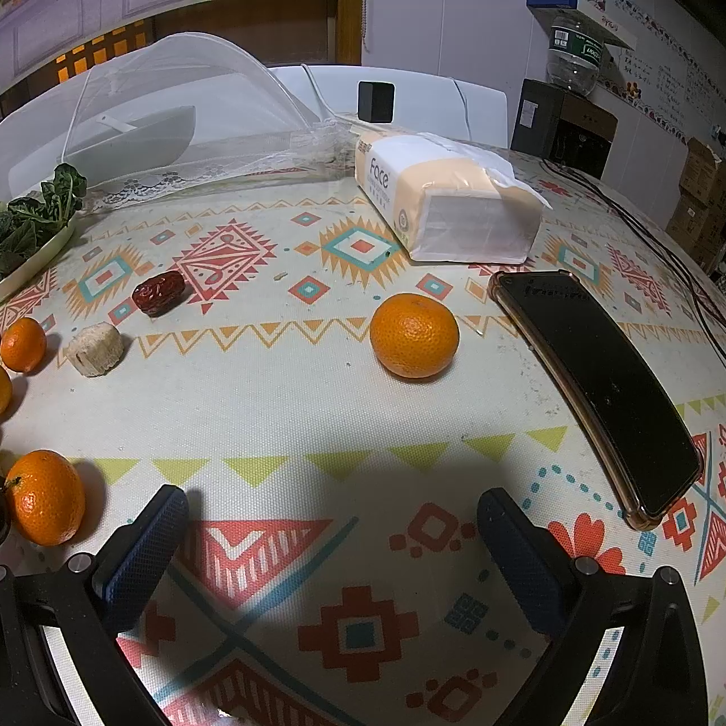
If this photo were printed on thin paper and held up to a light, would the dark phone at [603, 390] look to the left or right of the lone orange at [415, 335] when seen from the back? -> Left.
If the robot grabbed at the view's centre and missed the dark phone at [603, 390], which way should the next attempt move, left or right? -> Right.
